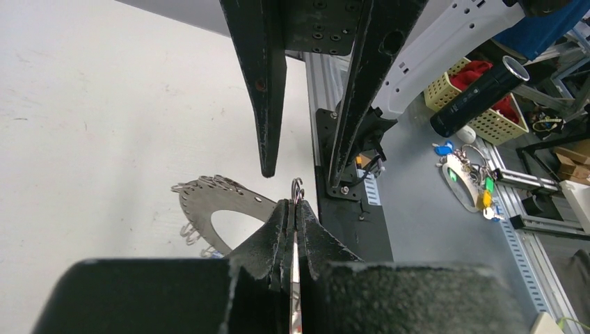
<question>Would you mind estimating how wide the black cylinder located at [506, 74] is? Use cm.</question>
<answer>6.5</answer>
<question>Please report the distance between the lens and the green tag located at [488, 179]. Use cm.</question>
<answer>72.9</answer>
